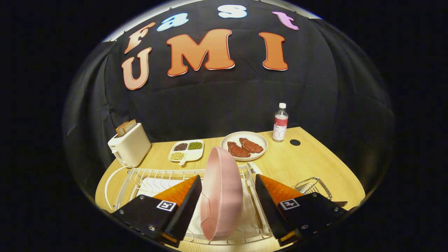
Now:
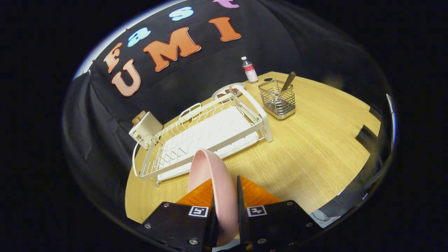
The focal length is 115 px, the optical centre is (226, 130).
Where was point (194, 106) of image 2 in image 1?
[194, 142]
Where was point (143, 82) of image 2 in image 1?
[149, 81]
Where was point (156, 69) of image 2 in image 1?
[170, 72]
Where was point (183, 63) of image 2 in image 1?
[204, 79]
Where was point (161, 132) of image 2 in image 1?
[138, 170]
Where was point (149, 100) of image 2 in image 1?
[149, 107]
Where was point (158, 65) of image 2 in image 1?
[173, 69]
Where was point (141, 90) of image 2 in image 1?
[144, 90]
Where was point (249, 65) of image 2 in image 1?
[284, 119]
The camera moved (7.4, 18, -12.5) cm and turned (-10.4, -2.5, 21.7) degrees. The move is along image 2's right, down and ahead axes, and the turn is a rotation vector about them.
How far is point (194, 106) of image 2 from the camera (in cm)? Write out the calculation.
Match in image 1: (194, 142)
Lens distortion: too large to triangulate
Estimated depth ~ 66.5 cm
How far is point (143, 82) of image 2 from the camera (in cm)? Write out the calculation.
Match in image 1: (149, 81)
Lens distortion: too large to triangulate
Estimated depth ~ 57.7 cm
